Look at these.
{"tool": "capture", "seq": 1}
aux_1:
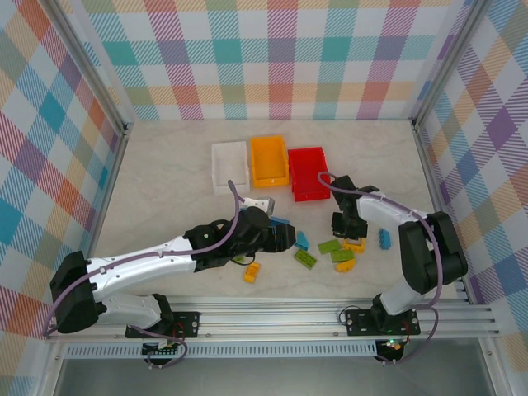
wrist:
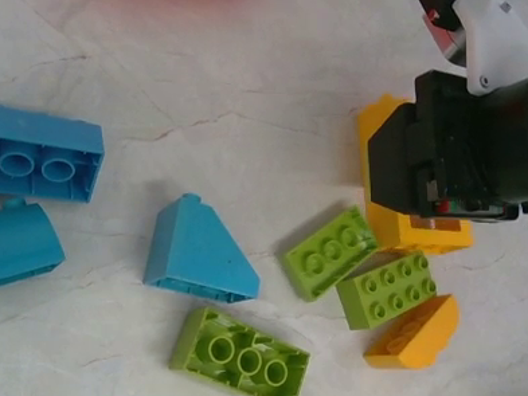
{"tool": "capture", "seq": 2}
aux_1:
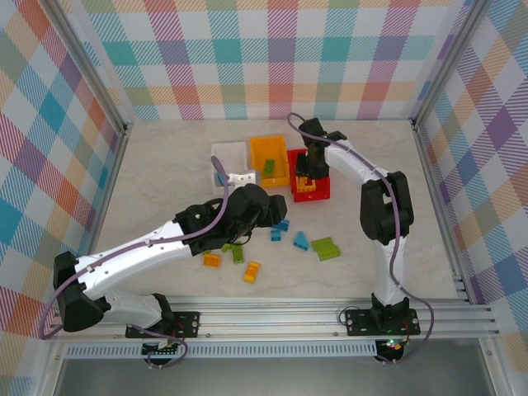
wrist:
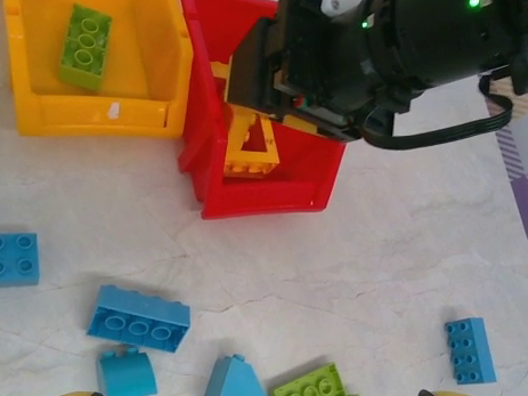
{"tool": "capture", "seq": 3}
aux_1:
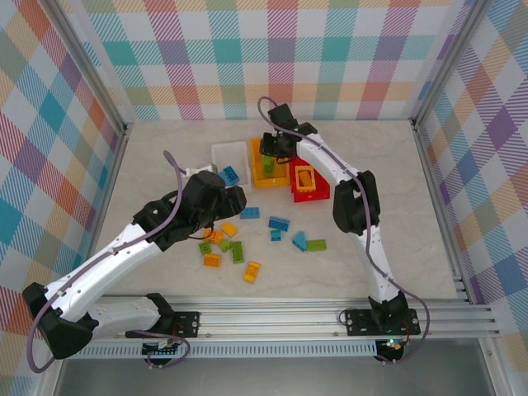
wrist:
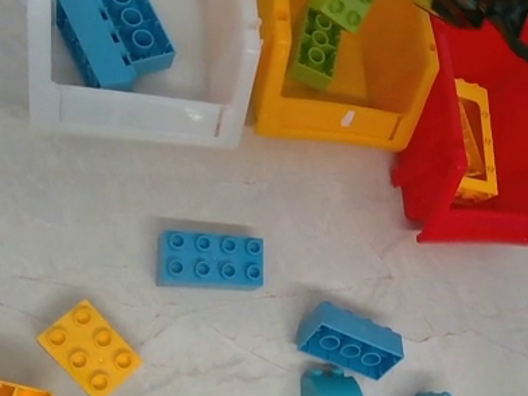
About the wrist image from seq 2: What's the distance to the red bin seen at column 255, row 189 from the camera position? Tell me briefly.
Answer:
Roughly 35.6 centimeters.
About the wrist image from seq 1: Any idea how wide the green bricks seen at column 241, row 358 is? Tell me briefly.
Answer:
Somewhere near 3.1 centimeters.
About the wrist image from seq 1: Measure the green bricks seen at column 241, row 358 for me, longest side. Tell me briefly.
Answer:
close to 6.7 centimeters
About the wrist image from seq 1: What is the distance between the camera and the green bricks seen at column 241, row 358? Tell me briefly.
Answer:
Close to 26.7 centimeters.
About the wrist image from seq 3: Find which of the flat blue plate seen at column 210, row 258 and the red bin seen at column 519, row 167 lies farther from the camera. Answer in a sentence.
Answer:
The farther one is the red bin.
